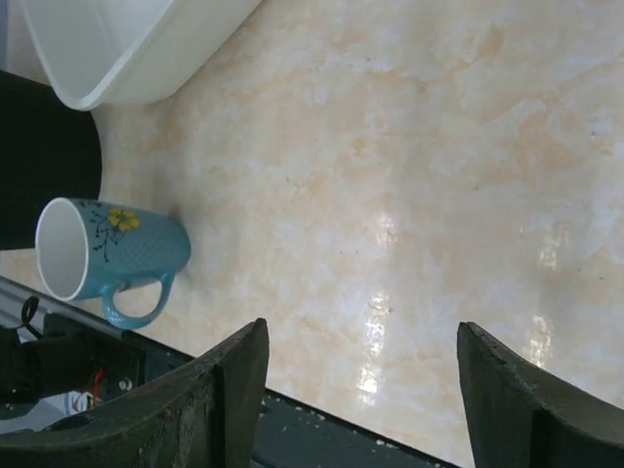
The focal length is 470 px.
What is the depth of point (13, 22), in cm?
62.3
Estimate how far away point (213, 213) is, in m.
0.433
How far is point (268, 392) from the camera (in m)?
0.406
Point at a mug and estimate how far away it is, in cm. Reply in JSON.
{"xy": [112, 248], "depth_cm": 37.1}
